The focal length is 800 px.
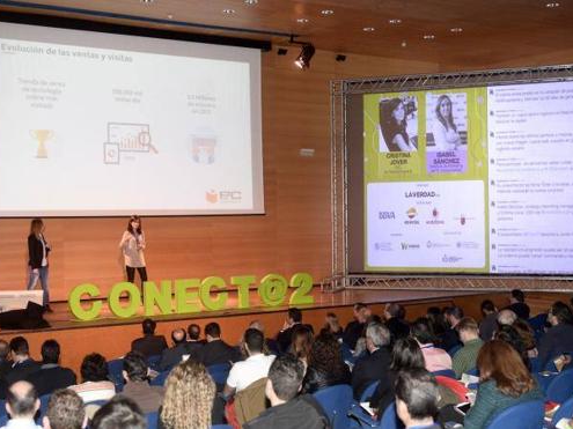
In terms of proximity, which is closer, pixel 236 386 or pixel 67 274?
pixel 236 386

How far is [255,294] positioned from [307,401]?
10.1m

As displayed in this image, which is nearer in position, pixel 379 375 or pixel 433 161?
pixel 379 375

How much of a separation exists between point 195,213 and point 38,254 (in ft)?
9.96

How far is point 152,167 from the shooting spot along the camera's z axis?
13.0m

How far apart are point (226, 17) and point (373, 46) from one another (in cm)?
351

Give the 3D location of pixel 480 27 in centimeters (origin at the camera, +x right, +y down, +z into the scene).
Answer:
(322, -310, 1329)

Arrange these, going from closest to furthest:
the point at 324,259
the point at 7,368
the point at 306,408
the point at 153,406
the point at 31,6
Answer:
the point at 306,408 < the point at 153,406 < the point at 7,368 < the point at 31,6 < the point at 324,259

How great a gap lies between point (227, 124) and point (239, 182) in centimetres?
101

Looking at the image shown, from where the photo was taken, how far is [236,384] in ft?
18.4

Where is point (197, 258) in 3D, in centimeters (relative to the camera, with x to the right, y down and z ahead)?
(-156, 77, 1405)

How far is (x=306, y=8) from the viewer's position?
1195cm

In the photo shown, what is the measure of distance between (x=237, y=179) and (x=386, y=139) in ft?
8.60

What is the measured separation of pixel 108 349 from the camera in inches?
391

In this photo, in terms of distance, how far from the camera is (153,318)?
407 inches

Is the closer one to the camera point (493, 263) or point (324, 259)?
point (493, 263)

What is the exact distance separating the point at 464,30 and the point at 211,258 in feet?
19.2

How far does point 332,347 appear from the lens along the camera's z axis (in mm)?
5514

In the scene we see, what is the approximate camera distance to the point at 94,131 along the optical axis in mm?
12539

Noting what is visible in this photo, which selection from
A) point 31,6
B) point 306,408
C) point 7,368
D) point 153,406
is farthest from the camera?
point 31,6

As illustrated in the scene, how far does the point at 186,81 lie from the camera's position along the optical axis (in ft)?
43.8

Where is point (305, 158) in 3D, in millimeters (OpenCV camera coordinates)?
(354, -1061, 15358)

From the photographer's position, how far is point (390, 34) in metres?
13.8
